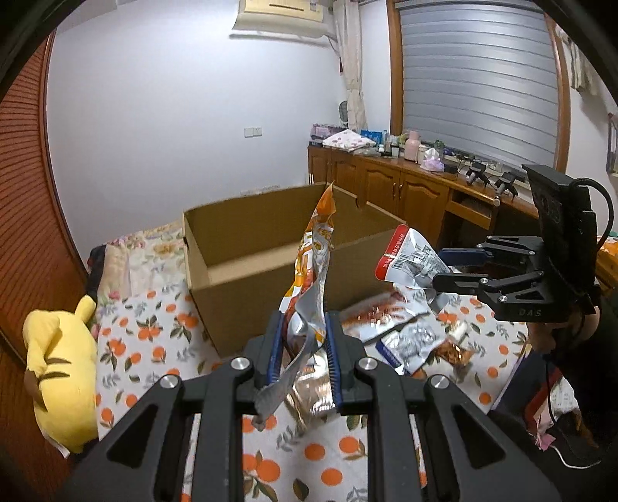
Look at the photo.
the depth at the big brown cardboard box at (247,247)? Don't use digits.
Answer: Forty-eight centimetres.
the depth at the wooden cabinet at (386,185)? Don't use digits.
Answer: One hundred sixty-three centimetres.
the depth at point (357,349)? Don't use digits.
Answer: Nine centimetres.
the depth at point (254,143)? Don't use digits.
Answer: Two hundred centimetres.
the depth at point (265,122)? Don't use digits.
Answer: One hundred ninety-four centimetres.
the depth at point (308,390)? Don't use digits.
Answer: Twenty-three centimetres.
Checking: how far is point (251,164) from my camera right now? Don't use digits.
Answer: Two hundred nine centimetres.
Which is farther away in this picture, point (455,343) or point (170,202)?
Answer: Point (170,202).
